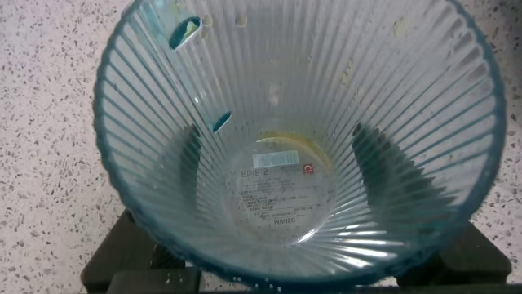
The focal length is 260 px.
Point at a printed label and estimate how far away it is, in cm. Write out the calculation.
Position in the image: (276, 157)
Edges: (252, 161), (298, 157)
Apparent span = sqrt((298 - 252)^2 + (161 - 157)^2) = 46 px
Real span ≈ 2.7 cm
Distance from the camera = focal length * real span / apparent span = 260 * 2.7 / 46 = 15.3 cm
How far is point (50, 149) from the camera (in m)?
0.194
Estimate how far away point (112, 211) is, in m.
0.182
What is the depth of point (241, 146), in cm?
15.4
